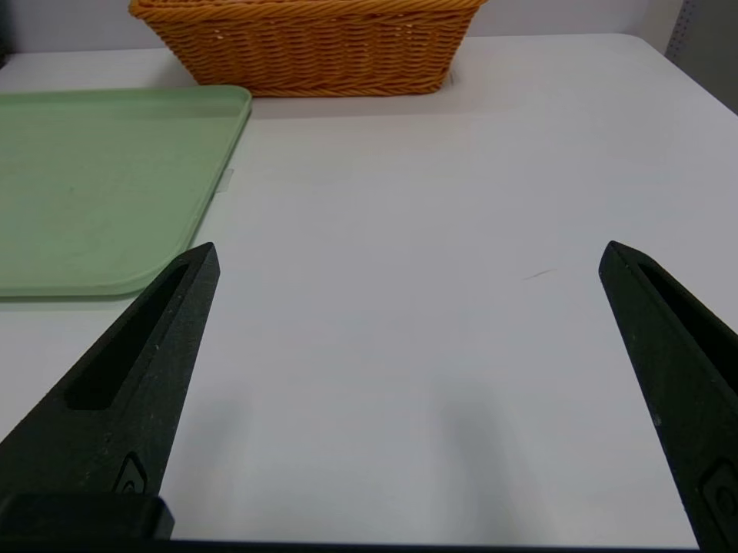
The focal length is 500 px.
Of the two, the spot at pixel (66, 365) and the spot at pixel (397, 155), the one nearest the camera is the spot at pixel (66, 365).
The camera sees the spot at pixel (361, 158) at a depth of 14.6 inches.
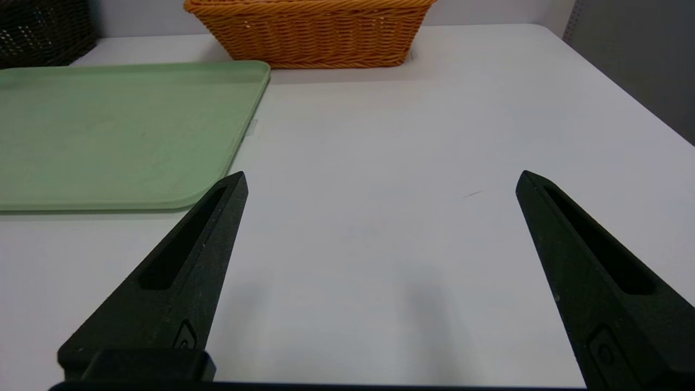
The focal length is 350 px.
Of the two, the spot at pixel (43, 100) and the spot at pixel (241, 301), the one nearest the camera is the spot at pixel (241, 301).
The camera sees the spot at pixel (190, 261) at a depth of 3.2 inches.
